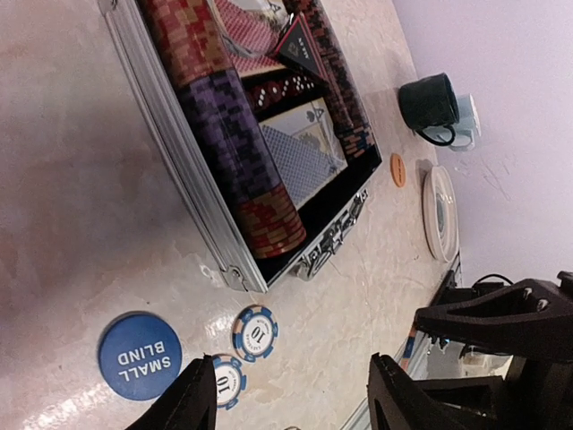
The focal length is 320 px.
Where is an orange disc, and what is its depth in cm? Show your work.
Location: (397, 163)
Edges: (396, 154), (400, 187)
Apparent size = sqrt((400 - 396)**2 + (187 - 154)**2) = 33 px
Physical size ~ 4.8 cm
Depth = focal length * physical size / apparent size = 320 * 4.8 / 33 = 46.5 cm
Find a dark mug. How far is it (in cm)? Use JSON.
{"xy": [426, 100], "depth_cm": 44.5}
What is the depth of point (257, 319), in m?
0.21
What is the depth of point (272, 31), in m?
0.20
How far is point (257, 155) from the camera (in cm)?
16.4
